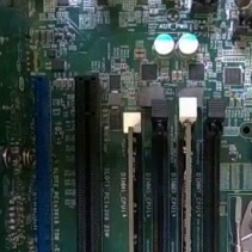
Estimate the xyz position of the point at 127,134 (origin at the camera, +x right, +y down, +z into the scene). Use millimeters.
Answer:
(1, 3, 168)

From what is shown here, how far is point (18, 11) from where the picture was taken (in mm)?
167

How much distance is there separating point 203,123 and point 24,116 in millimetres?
67

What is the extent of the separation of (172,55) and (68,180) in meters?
0.065

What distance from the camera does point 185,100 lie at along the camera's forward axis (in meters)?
0.172

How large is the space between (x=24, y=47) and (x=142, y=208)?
0.074m

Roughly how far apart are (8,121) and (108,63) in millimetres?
55

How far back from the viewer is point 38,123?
0.191m

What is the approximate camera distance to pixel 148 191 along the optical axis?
18.4 cm

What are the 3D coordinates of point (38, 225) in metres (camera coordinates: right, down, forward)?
(-0.034, 0.039, 0.184)

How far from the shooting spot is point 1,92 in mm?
149

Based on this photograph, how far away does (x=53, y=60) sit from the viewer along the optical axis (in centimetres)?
19.4

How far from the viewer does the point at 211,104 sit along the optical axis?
0.566 feet

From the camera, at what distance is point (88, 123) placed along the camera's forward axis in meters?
0.189
